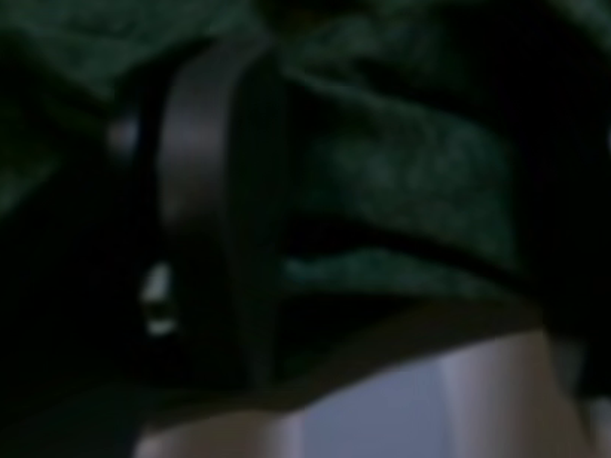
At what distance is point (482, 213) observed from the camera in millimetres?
104

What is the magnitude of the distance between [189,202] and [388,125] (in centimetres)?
3.3

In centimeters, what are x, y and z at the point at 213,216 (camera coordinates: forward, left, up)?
(8.3, 0.9, 0.1)

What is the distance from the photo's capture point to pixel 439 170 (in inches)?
4.08

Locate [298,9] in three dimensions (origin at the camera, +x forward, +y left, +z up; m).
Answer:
(0.111, 0.001, 0.030)

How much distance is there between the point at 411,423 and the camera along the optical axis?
0.413ft

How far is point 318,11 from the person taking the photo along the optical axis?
110 mm

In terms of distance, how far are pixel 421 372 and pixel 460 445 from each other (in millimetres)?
12

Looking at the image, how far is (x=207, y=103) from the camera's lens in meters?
0.083

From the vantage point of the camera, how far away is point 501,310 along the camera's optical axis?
0.386ft

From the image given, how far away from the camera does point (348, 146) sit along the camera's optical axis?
106mm

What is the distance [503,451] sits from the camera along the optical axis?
12.0cm

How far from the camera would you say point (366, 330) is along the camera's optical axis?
127mm

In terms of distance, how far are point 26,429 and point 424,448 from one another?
69 millimetres

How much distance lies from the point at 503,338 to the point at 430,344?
0.036 feet

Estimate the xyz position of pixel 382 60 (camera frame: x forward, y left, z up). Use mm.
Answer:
(106, -10, 22)
